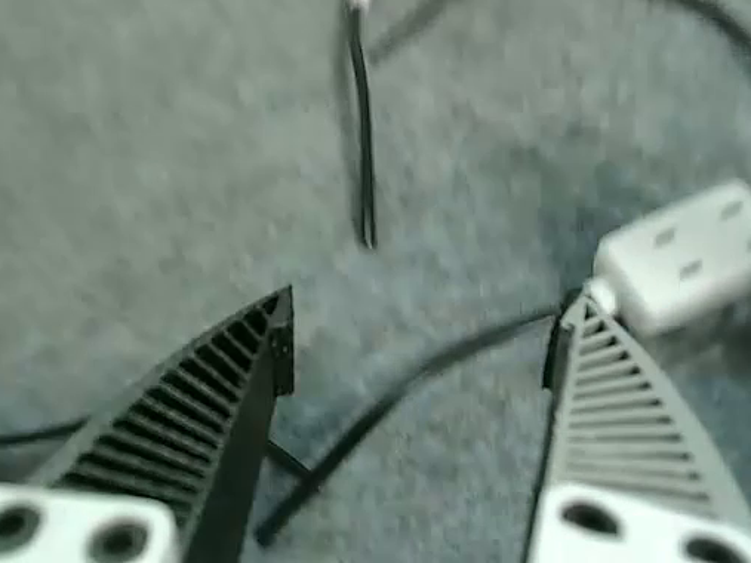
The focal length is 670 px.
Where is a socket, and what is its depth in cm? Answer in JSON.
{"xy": [701, 257], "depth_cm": 19.3}
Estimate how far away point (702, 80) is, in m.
0.247
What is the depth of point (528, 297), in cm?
21.8
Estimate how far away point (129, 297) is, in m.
0.255
